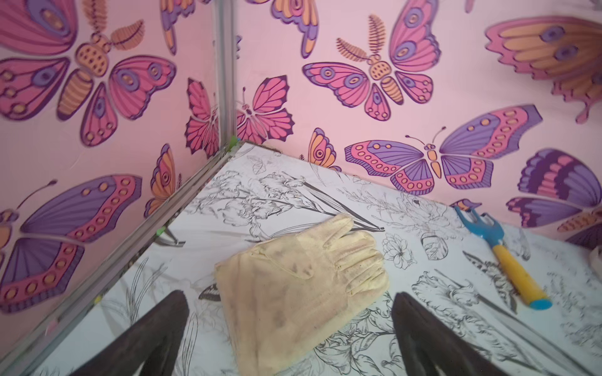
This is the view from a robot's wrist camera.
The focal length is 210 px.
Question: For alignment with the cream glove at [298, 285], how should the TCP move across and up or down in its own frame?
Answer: 10 millimetres right and 147 millimetres down

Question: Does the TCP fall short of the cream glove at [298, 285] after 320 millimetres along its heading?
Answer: no

